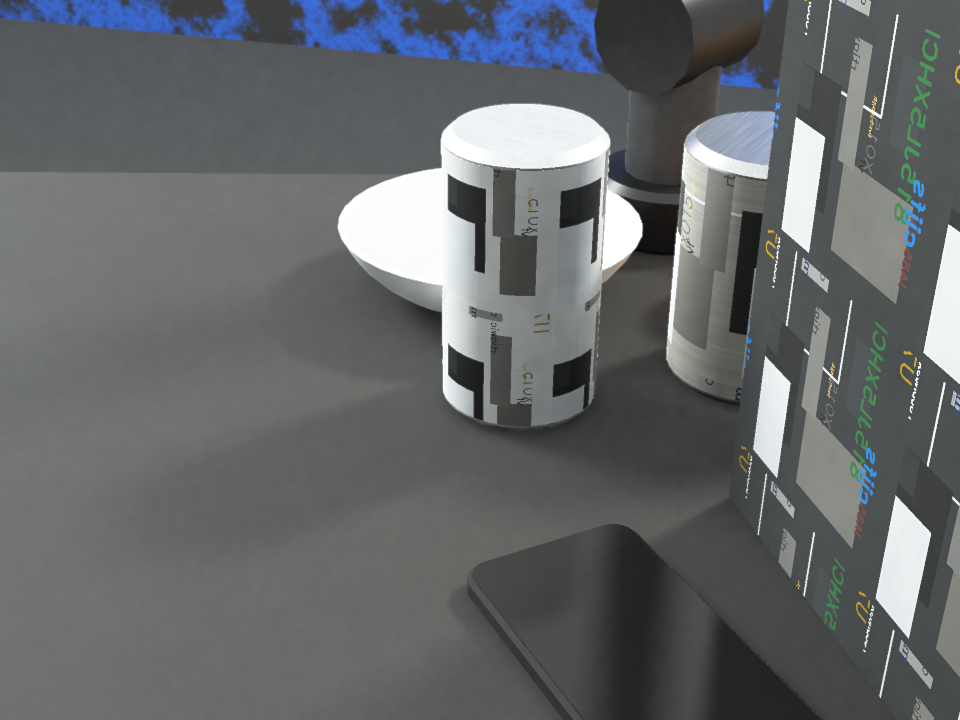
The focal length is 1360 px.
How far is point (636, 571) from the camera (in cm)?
47.2
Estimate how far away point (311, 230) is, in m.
0.742
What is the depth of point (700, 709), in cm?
41.3
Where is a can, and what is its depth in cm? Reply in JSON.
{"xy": [522, 263], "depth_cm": 52.3}
